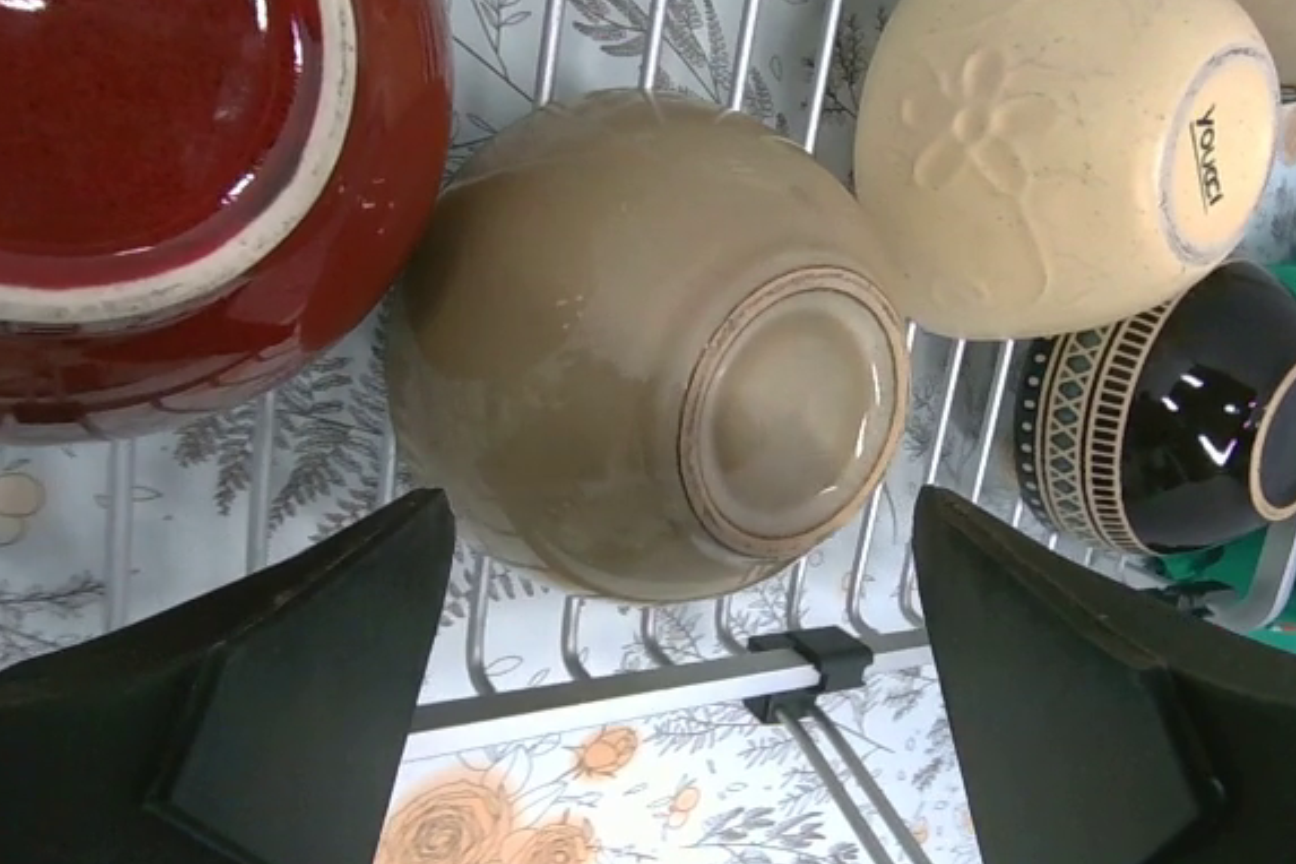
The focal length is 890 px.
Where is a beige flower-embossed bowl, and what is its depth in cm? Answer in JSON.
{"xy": [1050, 134], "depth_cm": 19.6}
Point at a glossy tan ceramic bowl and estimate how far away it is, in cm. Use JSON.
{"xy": [643, 405], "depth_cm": 13.8}
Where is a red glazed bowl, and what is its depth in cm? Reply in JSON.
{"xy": [168, 111], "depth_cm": 9.2}
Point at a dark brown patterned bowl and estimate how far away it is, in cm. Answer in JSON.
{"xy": [1163, 417], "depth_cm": 25.7}
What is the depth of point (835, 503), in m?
0.160
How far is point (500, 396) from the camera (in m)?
0.143
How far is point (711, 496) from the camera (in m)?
0.143
